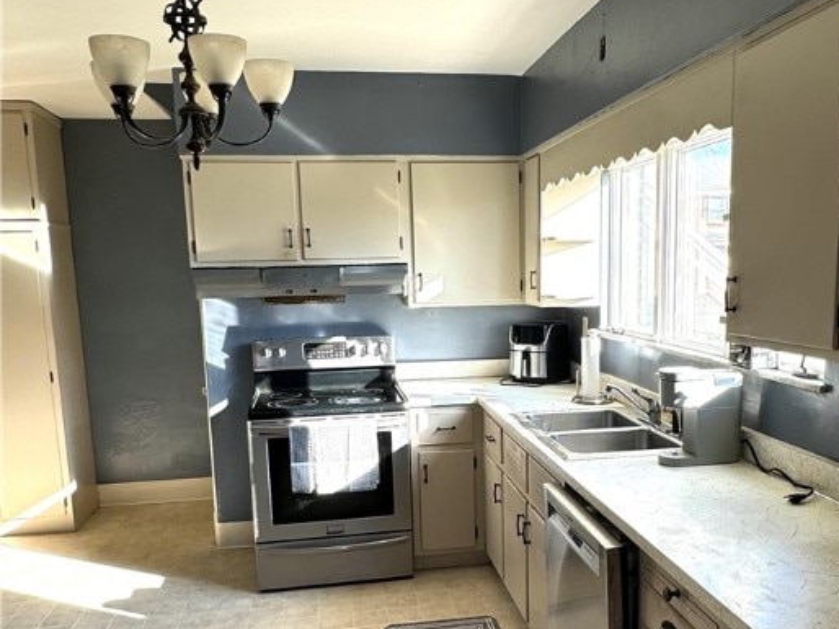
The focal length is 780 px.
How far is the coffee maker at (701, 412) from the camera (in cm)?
238.7
